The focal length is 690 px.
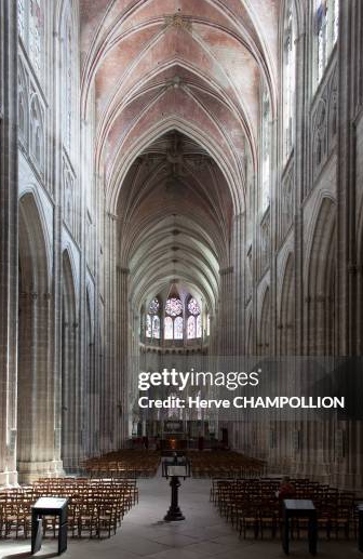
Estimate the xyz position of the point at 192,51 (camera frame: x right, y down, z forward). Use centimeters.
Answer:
(66, -1316, 3962)

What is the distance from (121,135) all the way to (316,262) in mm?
23915

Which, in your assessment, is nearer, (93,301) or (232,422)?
(93,301)

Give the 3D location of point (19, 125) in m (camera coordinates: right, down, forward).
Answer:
(-4.97, -4.72, 21.13)

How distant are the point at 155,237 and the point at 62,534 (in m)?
56.7

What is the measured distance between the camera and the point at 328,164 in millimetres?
21956

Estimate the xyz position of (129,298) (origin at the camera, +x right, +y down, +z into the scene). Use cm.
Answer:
(-522, 194, 6838)

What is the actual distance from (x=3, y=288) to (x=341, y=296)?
8998 mm

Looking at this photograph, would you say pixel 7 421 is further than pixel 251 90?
No

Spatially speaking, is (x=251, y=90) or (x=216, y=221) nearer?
(x=251, y=90)

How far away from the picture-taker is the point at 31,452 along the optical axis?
23.3m

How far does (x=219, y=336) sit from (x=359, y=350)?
144 feet

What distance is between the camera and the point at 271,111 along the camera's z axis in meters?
33.9

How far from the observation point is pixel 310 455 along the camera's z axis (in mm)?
24214

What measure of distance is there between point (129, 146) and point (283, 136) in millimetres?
16573

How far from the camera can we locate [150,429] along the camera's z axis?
2984 inches

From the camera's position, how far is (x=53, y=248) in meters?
25.5

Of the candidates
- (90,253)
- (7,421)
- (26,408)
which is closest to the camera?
(7,421)

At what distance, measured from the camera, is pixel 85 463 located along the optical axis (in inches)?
1133

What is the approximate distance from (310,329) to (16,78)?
13.2 metres

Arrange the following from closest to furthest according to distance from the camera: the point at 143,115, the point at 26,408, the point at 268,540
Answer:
the point at 268,540, the point at 26,408, the point at 143,115

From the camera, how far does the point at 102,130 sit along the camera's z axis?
40.2 metres

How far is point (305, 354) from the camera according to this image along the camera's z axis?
24.9m
